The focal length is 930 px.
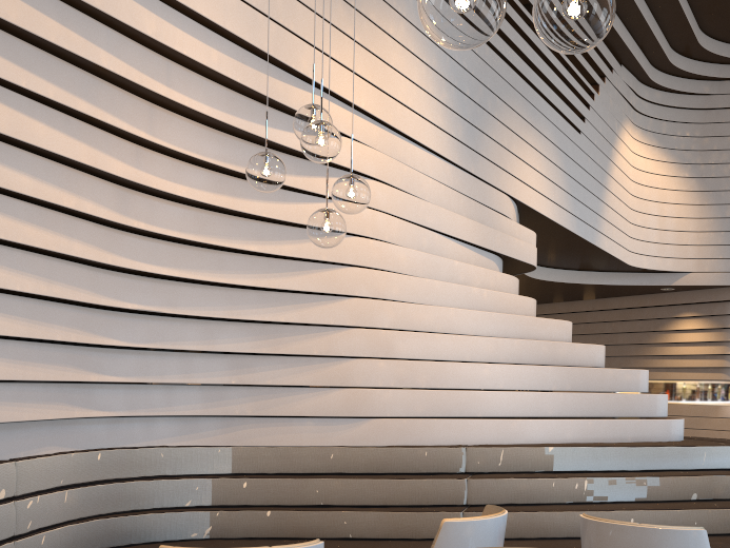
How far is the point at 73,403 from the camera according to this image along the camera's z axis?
4.56m

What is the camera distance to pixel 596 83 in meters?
10.7

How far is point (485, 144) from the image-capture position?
7403mm

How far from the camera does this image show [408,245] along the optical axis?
6104 mm

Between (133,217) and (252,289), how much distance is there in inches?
43.3

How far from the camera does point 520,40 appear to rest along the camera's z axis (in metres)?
8.22

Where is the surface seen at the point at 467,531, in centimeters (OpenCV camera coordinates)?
(40, 101, 355)

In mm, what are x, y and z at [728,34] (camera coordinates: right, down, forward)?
(4569, -2978, 12084)

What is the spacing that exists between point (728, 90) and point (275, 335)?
9.41 m

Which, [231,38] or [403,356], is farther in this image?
[403,356]

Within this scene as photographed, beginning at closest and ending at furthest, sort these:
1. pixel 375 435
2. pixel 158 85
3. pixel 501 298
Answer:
pixel 158 85, pixel 375 435, pixel 501 298

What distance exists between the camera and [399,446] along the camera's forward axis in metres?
5.58

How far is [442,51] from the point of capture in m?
6.71

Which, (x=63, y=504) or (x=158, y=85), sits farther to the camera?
(x=63, y=504)

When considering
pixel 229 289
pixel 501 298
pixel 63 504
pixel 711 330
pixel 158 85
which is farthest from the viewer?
pixel 711 330

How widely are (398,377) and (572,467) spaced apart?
4.25 ft

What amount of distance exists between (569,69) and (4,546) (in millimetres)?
7526

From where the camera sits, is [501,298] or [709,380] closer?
[501,298]

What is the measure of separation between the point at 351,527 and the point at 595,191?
6.30 meters

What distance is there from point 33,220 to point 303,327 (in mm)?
1919

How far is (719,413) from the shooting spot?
13.0 meters

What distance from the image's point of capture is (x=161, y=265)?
472cm

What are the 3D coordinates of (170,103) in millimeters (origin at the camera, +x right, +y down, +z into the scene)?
(-878, -755, 4405)
